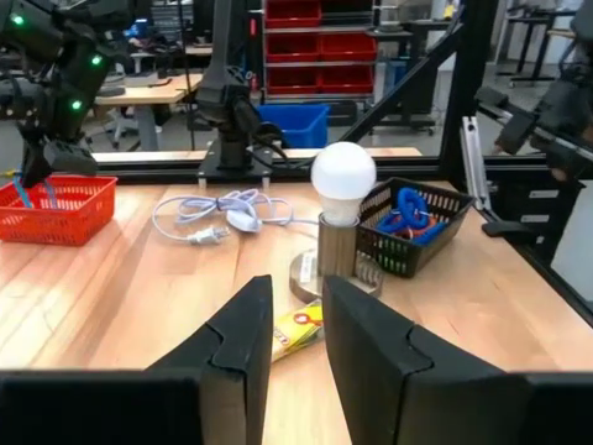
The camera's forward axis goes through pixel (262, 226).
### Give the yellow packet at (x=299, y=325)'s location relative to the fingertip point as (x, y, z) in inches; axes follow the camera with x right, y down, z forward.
(0.9, 2.6, 9.3)

